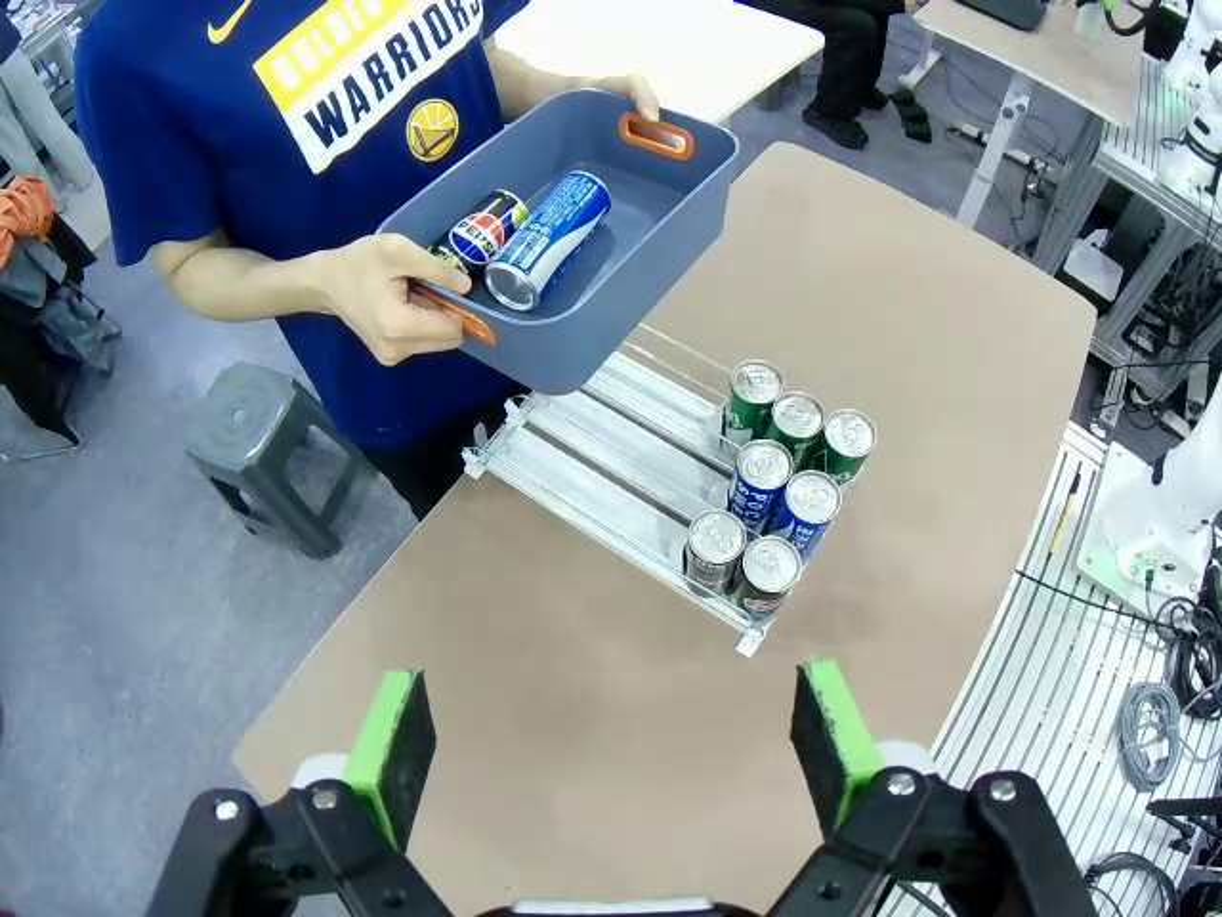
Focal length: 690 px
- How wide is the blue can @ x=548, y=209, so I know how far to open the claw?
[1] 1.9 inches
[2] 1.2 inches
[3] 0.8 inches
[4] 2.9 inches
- [1]
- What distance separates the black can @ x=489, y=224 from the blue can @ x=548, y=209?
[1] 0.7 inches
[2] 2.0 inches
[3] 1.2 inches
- [2]
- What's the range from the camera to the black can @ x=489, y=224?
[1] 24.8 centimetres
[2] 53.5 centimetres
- [2]
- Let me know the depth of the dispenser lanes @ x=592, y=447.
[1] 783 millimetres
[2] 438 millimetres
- [1]
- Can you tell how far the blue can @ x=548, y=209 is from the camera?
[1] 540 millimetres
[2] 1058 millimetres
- [1]
